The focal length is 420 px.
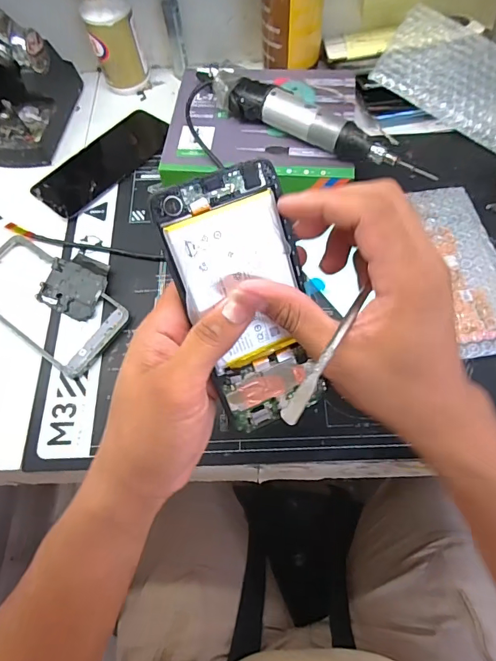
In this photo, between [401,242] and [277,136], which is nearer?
[401,242]

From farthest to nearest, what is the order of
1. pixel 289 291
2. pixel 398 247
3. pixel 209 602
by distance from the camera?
pixel 209 602 → pixel 289 291 → pixel 398 247

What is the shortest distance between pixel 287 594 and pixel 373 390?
0.450 metres

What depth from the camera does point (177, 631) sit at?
43.9 cm

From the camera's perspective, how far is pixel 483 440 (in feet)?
0.752

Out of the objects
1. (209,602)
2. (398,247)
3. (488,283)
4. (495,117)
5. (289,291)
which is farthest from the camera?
(209,602)

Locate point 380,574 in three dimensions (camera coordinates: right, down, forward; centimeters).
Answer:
(15.5, 28.6, 49.1)

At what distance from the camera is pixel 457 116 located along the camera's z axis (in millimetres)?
424

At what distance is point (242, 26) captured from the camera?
0.488 m

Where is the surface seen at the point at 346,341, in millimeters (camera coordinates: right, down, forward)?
(50, 6, 213)

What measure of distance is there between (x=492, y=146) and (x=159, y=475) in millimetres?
444

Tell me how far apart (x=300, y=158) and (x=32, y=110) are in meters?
0.321

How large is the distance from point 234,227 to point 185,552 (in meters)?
0.435

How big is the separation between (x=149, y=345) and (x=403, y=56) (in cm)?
40.9

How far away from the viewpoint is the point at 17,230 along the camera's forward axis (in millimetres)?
427

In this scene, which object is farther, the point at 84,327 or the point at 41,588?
the point at 84,327

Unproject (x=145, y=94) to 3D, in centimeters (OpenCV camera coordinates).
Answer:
(-12.4, -28.4, 50.4)

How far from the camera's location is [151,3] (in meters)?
0.468

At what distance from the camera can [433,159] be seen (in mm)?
430

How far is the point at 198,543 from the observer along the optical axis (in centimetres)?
52.5

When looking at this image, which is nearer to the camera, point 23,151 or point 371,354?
point 371,354

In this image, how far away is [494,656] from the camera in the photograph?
0.412m
